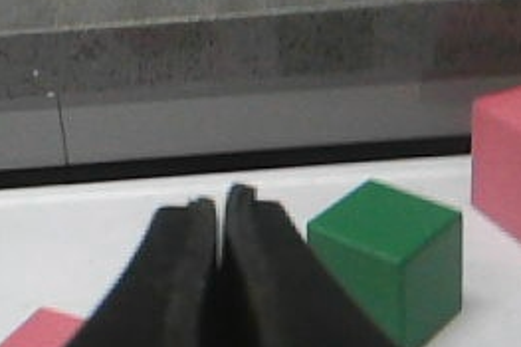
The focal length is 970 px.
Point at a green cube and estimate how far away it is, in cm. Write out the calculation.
Pixel: (389, 244)
Endpoints: (349, 194), (457, 313)
Size in pixels = √((457 − 349)² + (313 − 194)²) = 161 px
Actual size ≈ 6.8 cm
Depth = focal length × actual size / size in pixels = 970 × 6.8 / 161 = 41.0 cm
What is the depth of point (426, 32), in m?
0.53
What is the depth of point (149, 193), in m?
0.55
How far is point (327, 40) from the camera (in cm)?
53.3
